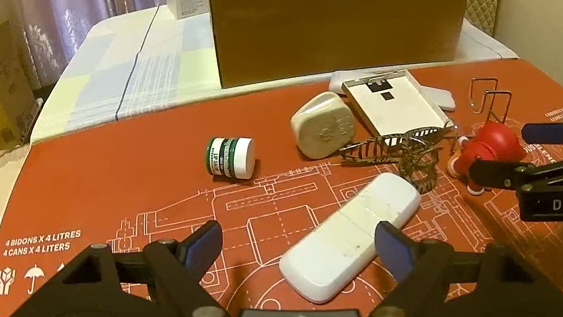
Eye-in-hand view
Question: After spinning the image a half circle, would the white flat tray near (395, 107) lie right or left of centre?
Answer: Left

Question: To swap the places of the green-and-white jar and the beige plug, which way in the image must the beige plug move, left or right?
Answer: Left

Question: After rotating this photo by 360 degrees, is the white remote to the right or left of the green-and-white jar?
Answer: Right

